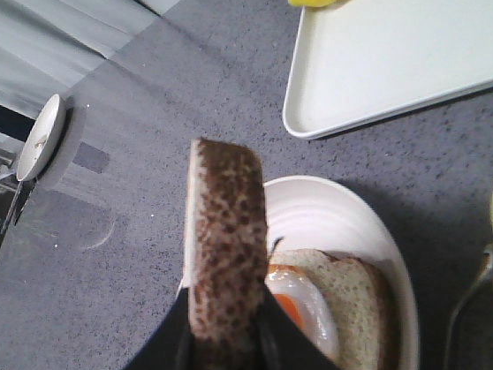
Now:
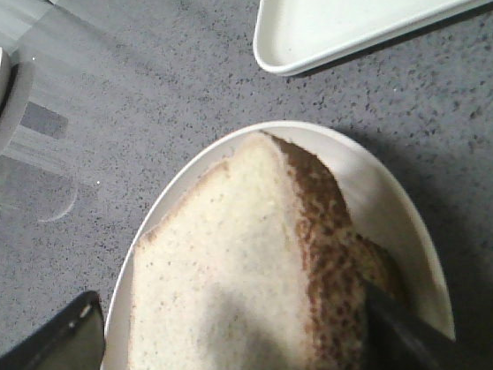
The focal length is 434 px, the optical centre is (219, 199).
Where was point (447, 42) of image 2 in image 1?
[422, 123]
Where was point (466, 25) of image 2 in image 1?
[435, 111]
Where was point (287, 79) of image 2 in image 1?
[308, 141]
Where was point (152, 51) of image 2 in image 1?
[198, 109]
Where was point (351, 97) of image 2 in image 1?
[355, 158]
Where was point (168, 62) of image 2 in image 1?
[212, 119]
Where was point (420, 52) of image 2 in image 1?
[404, 129]
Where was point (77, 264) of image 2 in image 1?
[135, 283]
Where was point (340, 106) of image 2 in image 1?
[348, 164]
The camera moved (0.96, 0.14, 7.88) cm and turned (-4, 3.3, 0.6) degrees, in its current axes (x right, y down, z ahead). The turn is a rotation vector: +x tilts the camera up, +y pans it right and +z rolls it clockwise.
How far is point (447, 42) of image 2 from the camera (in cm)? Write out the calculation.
Match in image 1: (422, 123)
Lens distortion: small
With the camera's turn undone = (422, 123) rotated by (4, -3.3, -0.6) degrees = (394, 92)
Shift in x = 394 - 447 = -53 px
Pixels from centre = 394 - 219 = 175 px
Depth = (focal length * move right - pixels from centre * move ahead) / shift = (434 * 0.96 - 175 * 7.88) / (-53) = (416.64 - 1379) / (-53) = -962.36 / (-53) = 18.2 cm
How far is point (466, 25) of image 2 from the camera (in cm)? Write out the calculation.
Match in image 1: (435, 111)
Lens distortion: small
With the camera's turn undone = (435, 111) rotated by (4, -3.3, -0.6) degrees = (407, 80)
Shift in x = 407 - 466 = -59 px
Pixels from centre = 407 - 219 = 188 px
Depth = (focal length * move right - pixels from centre * move ahead) / shift = (434 * 0.96 - 188 * 7.88) / (-59) = (416.64 - 1481.44) / (-59) = -1064.8 / (-59) = 18.0 cm
